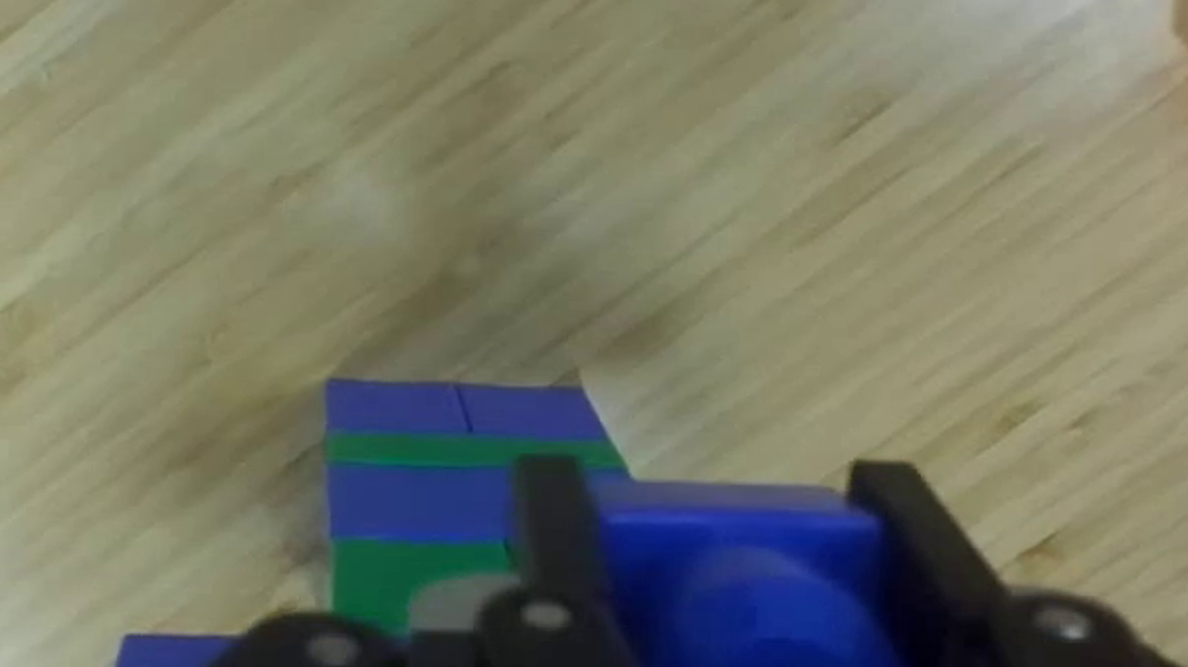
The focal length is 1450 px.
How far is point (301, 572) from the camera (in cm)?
36.2
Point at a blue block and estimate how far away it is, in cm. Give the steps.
Position in the image: (371, 406)
Endpoints: (325, 405), (461, 407)
Apparent span = √((461 - 325)² + (407 - 405)²) = 136 px
Physical span ≈ 3.1 cm
Depth = focal length × physical span / apparent span = 1450 × 3.1 / 136 = 33.1 cm
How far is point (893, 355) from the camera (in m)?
0.359
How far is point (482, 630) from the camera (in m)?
0.124
